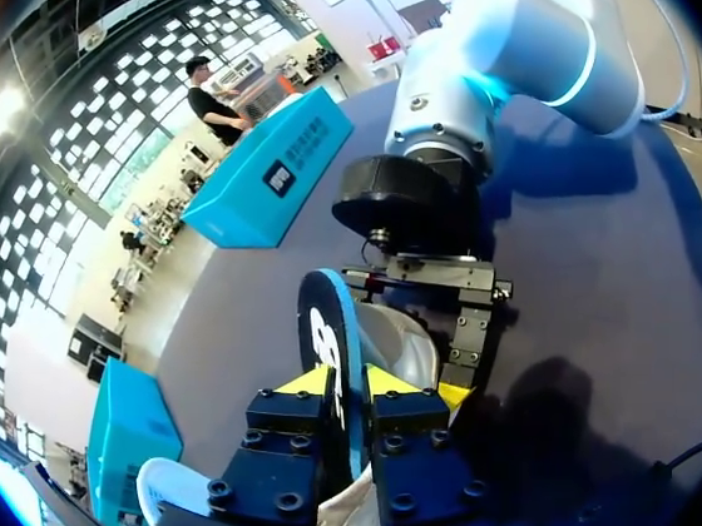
Of the spot at 538,198 and the spot at 142,208, the one farther from the camera is the spot at 142,208.
Comparing how far the spot at 147,370 and the spot at 212,229 are from the camera, the nearer is the spot at 212,229.
Between the spot at 139,216 and the spot at 369,296, the one that comes first in depth is the spot at 369,296.
Relative to the camera, the spot at 522,458 sits at a depth of 117 millimeters.
The spot at 142,208 lies at a distance from the spot at 369,296 of about 7163 millimeters.
Between the spot at 538,198 and the spot at 139,216, the distance is 7201 millimeters.
